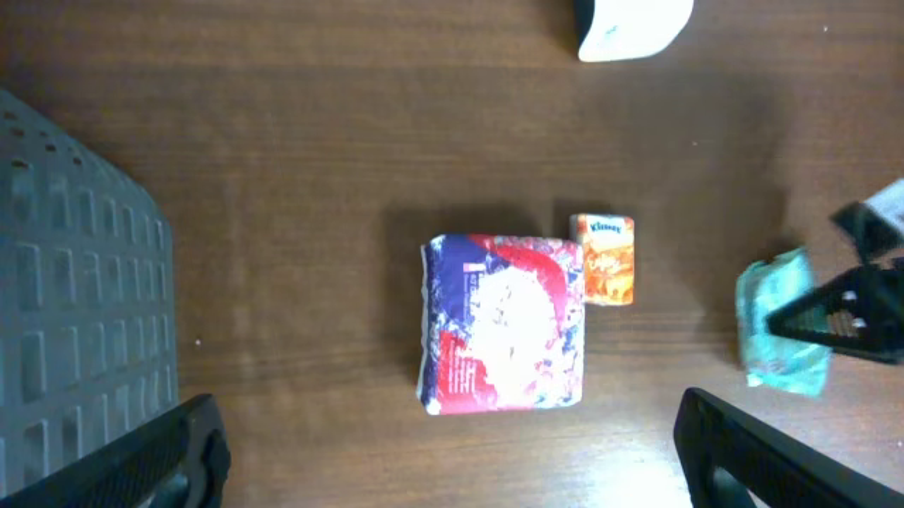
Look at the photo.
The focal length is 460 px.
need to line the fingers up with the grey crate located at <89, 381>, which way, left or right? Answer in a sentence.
The grey crate located at <89, 381> lies to the gripper's left.

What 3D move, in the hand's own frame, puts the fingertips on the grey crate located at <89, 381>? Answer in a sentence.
The fingertips will meet the grey crate located at <89, 381> after a gripper-frame move of 0.183 m to the left, 0.086 m down and 0.106 m forward.

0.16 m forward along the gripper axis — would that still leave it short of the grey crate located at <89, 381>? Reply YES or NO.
NO

